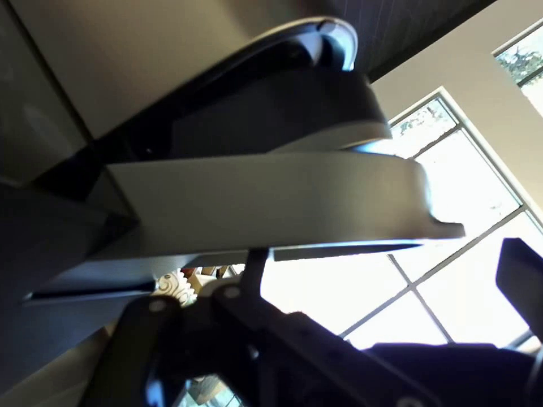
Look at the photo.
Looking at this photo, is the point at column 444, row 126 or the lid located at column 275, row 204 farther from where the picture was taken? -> point at column 444, row 126
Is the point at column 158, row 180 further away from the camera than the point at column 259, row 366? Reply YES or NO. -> YES
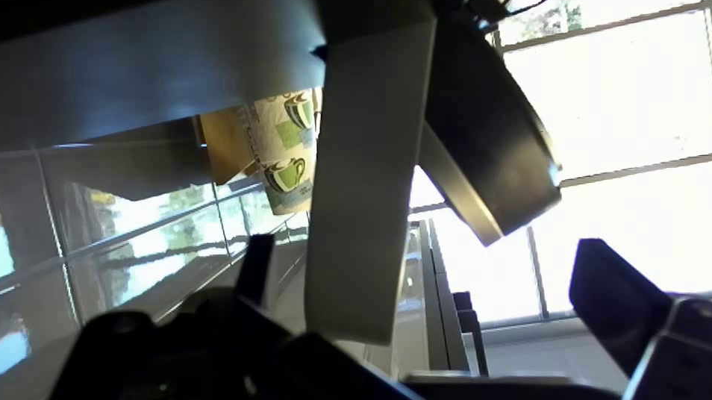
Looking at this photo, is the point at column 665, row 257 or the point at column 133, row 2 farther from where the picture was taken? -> point at column 665, row 257
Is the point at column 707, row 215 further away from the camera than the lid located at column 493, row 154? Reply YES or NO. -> YES
